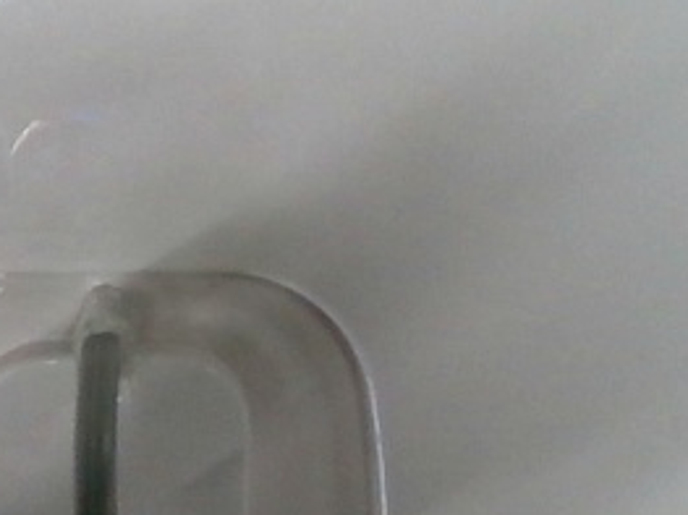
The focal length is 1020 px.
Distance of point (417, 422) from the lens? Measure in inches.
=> about 7.4 inches
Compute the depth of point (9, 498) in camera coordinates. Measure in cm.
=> about 17.5 centimetres
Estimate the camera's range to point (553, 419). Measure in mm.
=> about 193 millimetres
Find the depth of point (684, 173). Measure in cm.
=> about 19.0 centimetres
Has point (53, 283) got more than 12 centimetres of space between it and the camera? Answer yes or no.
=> yes
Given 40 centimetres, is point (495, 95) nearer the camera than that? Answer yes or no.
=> yes
